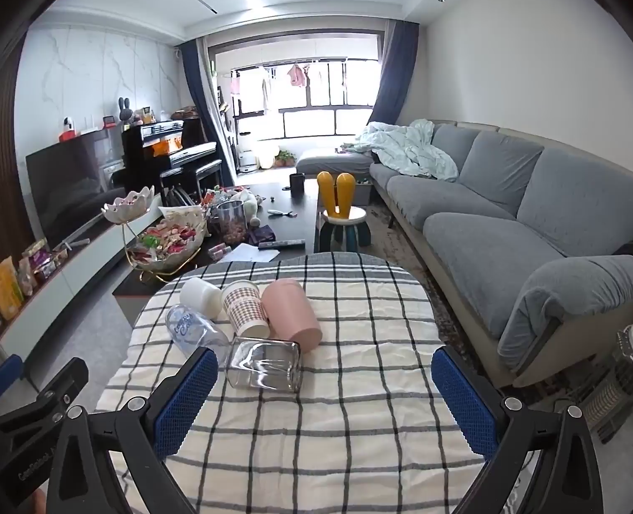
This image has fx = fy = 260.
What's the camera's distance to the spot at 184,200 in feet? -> 7.2ft.
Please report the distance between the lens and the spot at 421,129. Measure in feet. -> 7.3ft.
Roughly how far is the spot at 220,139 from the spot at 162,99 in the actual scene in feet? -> 3.3ft.
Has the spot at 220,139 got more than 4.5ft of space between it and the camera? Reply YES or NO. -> YES.
